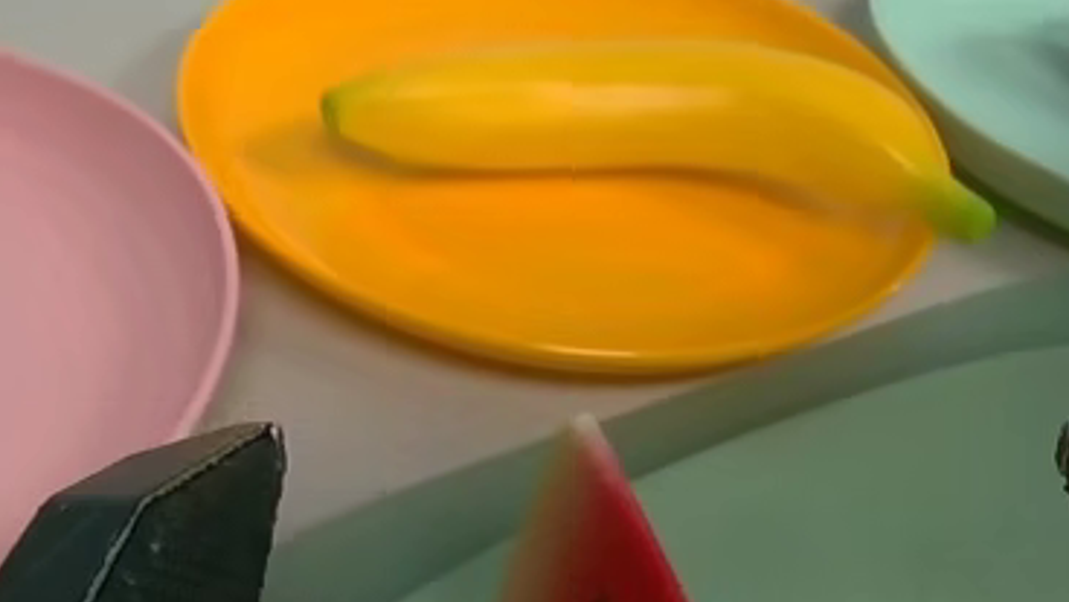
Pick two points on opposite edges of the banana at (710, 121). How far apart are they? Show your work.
True span ~ 14.0 cm
Edges: (364, 76), (937, 152)
Span in the image = sqrt((937 - 364)**2 + (152 - 76)**2) = 578 px
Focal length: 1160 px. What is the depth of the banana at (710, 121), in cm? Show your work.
Distance = focal length * true span / span in the image = 1160 * 14.0 / 578 = 28.1 cm
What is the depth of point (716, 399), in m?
0.245
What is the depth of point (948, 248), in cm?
30.0
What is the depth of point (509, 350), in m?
0.234
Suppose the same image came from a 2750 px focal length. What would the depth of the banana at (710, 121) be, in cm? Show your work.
Distance = focal length * true span / span in the image = 2750 * 14.0 / 578 = 66.6 cm
